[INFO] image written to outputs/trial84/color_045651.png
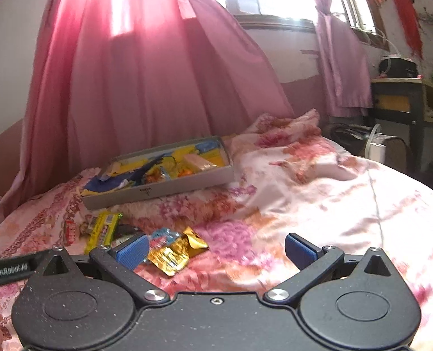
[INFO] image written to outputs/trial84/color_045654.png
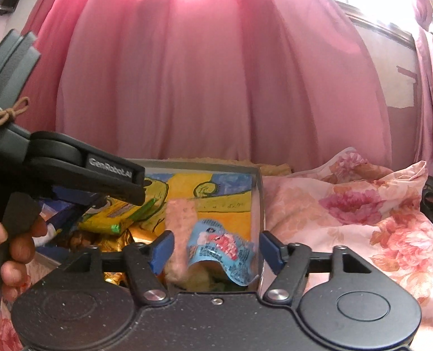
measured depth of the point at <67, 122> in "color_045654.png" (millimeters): 479
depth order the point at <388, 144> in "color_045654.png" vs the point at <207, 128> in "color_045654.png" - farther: point at <207, 128> in "color_045654.png"
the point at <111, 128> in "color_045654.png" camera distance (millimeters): 557
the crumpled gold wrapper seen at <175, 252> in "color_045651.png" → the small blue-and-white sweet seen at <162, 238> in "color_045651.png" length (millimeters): 53
